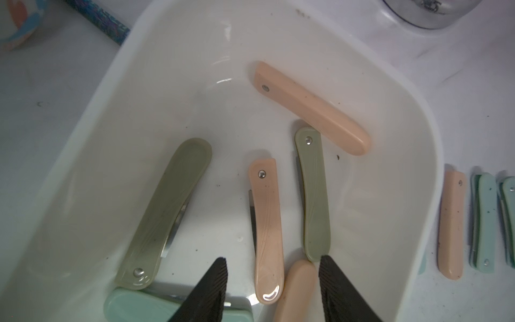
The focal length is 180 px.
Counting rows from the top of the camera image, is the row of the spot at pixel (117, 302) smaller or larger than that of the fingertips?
larger
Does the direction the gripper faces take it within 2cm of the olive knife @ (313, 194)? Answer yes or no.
no
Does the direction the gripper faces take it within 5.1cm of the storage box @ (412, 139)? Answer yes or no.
no
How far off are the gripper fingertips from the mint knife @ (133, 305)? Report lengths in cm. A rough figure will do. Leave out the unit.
9
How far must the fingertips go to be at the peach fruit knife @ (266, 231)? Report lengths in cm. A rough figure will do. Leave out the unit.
4
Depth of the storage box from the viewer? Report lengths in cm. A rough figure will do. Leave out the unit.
11
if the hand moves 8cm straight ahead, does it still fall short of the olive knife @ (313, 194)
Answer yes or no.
no
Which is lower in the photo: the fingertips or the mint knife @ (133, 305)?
the mint knife @ (133, 305)
